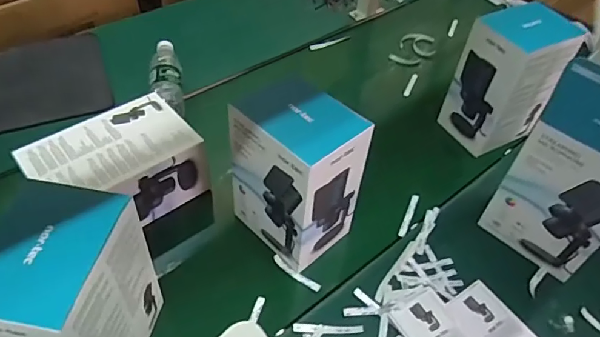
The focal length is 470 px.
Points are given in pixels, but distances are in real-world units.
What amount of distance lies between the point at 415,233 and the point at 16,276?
55.4cm

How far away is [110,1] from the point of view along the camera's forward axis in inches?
45.89

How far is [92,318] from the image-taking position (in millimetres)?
434

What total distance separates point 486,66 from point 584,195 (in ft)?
0.925

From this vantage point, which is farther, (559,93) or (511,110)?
(511,110)

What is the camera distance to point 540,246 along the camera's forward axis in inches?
27.48

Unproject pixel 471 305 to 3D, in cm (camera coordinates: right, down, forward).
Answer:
(24.6, 19.7, 66.9)

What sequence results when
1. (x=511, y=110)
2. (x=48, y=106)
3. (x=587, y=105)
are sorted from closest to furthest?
(x=587, y=105) < (x=511, y=110) < (x=48, y=106)

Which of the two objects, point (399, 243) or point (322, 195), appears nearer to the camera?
point (322, 195)

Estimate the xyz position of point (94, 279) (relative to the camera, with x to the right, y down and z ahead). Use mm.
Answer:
(-189, 102, 428)

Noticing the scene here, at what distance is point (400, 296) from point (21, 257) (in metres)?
0.476

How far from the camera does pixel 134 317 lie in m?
0.541

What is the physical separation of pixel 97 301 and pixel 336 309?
0.325 metres

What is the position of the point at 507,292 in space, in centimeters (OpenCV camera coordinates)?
(30.4, 18.2, 68.2)

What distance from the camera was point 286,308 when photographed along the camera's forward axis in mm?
778

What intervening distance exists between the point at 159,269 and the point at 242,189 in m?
0.180

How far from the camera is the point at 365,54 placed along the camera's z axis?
4.169ft

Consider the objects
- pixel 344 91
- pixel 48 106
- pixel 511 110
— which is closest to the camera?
pixel 511 110

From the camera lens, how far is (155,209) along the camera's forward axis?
72.5cm

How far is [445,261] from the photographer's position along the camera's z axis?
2.358 ft

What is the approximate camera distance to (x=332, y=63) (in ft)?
4.201

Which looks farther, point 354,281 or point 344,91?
point 344,91

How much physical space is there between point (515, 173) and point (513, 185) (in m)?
0.020
